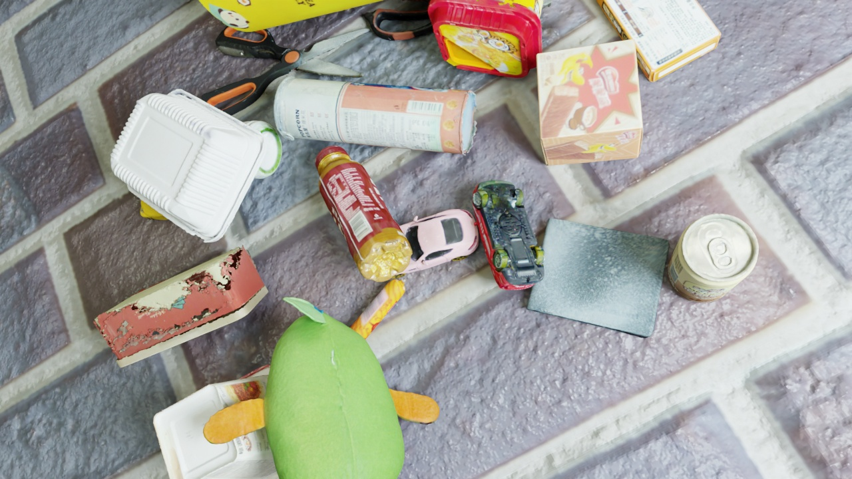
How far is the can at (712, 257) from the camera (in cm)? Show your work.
Opposite edges: (669, 259), (757, 259)
Physical size ≈ 7.6 cm
Apparent size = 757 − 669 = 88 px
Focal length ≈ 610 px
Distance = focal length × physical size / apparent size = 610 × 7.6 / 88 = 52.7 cm
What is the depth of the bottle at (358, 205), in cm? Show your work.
Opposite edges: (328, 146), (394, 276)
Physical size ≈ 15.6 cm
Apparent size = √((394 − 328)² + (276 − 146)²) = 146 px
Distance = focal length × physical size / apparent size = 610 × 15.6 / 146 = 65.2 cm
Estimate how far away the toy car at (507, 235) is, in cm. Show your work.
Opposite edges: (489, 180), (527, 288)
Physical size ≈ 11.5 cm
Apparent size = √((527 − 489)² + (288 − 180)²) = 114 px
Distance = focal length × physical size / apparent size = 610 × 11.5 / 114 = 61.5 cm
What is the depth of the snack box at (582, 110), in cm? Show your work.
Opposite edges: (590, 45), (590, 162)
Physical size ≈ 11.7 cm
Apparent size = 162 − 45 = 117 px
Distance = focal length × physical size / apparent size = 610 × 11.7 / 117 = 61.0 cm
